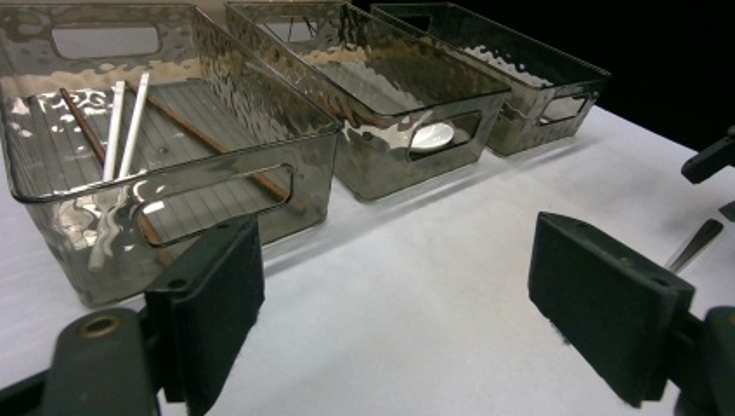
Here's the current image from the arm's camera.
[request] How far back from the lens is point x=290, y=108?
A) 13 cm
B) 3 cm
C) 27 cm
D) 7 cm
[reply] C) 27 cm
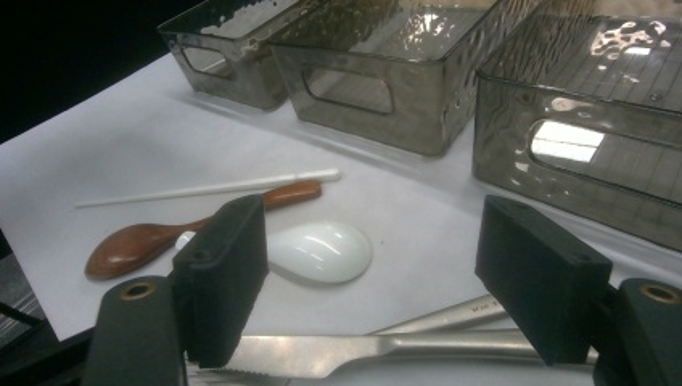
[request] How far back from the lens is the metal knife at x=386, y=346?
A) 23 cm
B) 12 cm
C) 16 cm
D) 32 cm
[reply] C) 16 cm
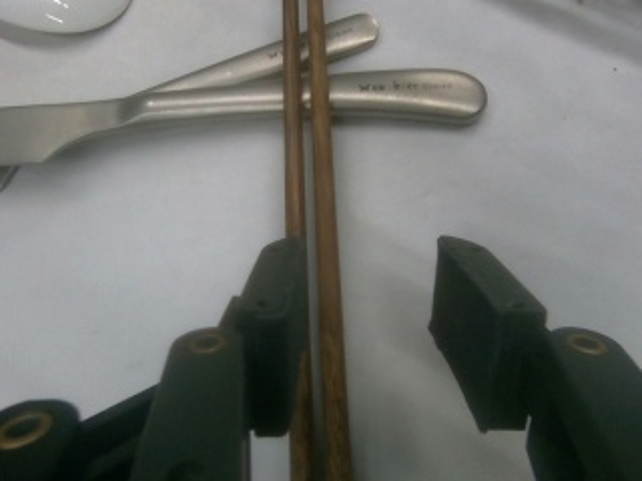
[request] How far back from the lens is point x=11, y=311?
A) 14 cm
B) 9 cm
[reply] A) 14 cm
